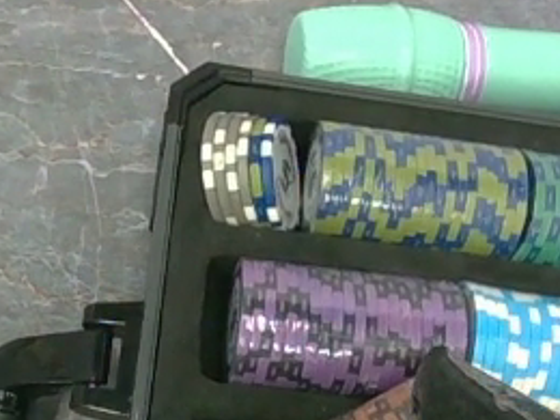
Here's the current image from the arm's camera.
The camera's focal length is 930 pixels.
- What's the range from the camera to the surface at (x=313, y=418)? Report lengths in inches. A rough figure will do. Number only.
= 11
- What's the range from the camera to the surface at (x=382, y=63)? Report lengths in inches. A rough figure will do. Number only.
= 14
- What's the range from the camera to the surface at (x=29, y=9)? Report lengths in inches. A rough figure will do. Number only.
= 15
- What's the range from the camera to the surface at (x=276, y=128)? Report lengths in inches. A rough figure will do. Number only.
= 12
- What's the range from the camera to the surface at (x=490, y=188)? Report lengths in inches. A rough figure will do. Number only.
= 12
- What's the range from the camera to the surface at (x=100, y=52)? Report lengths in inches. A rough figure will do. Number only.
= 15
